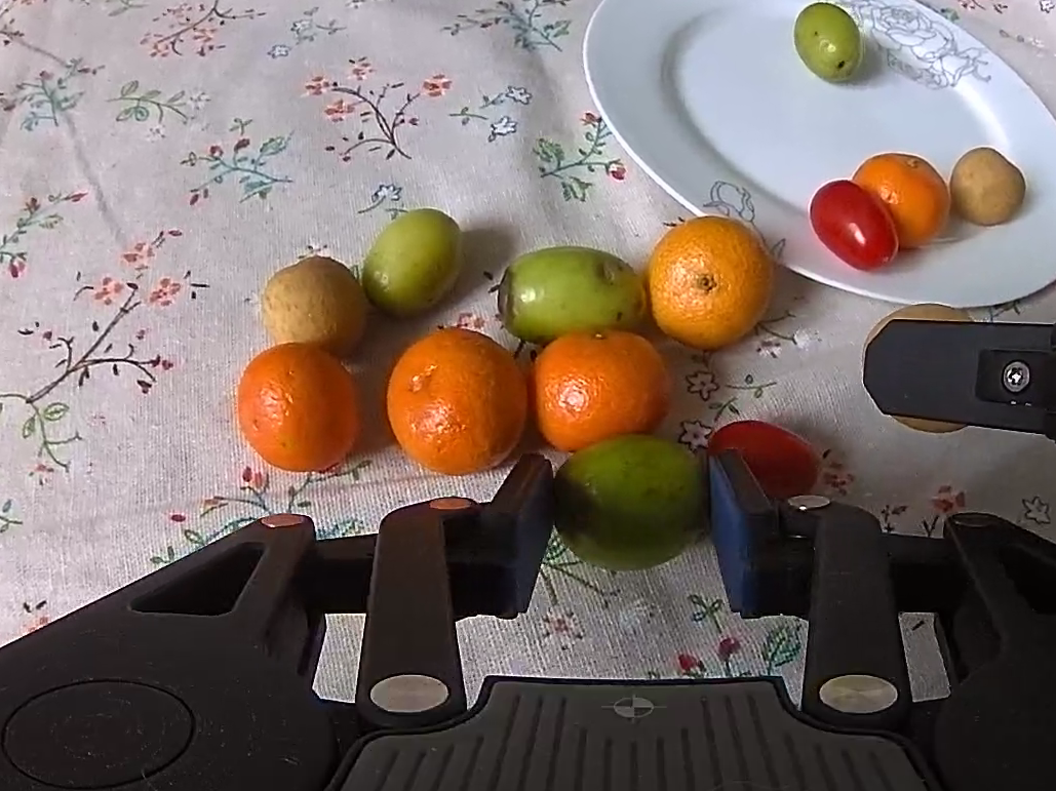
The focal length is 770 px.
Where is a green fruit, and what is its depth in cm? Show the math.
Location: (631, 501)
Opposite edges: (630, 435), (630, 569)
Span in the image = 569 - 435 = 134 px
Real span ≈ 2.6 cm
Depth = focal length · real span / span in the image = 770 · 2.6 / 134 = 14.9 cm
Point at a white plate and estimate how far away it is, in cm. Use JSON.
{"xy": [699, 84], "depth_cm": 27.7}
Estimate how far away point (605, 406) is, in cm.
16.8
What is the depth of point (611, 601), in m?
0.159
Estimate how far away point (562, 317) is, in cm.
18.5
